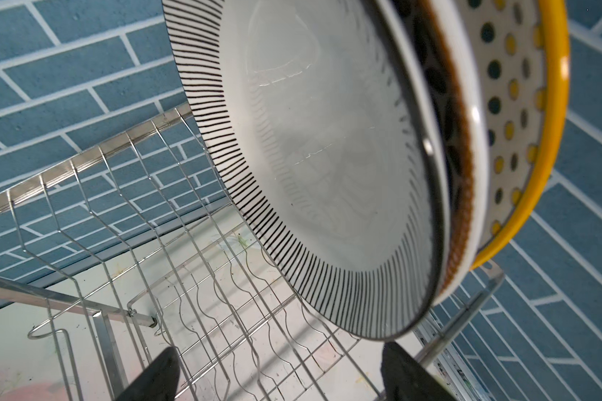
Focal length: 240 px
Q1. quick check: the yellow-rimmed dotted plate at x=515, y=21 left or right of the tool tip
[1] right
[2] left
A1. [1] right

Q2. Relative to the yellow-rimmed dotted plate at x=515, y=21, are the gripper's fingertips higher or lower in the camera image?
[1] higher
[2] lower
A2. [2] lower

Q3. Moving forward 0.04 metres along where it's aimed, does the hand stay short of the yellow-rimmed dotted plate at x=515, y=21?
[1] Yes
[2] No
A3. [2] No

